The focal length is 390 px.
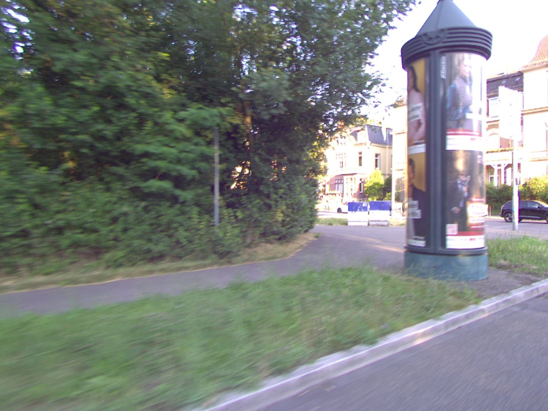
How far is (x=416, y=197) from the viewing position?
717cm

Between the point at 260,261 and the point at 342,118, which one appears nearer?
the point at 260,261

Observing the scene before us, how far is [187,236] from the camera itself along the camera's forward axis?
28.0ft

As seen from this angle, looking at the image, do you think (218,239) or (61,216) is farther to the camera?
(218,239)

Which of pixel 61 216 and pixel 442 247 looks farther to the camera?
pixel 61 216

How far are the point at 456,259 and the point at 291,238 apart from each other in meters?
5.91

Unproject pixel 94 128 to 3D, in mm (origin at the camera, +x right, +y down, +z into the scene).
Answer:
(-3461, -1442, 7639)

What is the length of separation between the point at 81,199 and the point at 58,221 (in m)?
0.59

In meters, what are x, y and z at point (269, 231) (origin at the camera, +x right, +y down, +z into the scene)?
(-0.11, 0.69, 10.42)

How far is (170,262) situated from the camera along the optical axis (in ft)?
26.4

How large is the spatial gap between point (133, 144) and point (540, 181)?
131 ft

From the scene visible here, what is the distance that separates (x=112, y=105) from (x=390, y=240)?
8933 millimetres

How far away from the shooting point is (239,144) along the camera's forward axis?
46.1 ft

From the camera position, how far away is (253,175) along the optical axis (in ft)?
37.1

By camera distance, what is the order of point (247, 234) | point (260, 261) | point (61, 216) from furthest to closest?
point (247, 234) → point (260, 261) → point (61, 216)

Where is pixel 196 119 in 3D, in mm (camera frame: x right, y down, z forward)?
(-1602, -1725, 8097)

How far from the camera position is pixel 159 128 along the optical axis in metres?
8.66

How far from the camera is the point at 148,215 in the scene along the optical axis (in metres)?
8.20

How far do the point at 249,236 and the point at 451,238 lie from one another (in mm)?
4763

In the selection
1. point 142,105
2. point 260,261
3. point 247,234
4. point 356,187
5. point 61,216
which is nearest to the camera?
point 61,216

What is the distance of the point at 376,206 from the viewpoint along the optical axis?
70.3 feet

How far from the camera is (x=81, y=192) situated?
24.9 feet

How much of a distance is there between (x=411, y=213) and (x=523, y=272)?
247cm
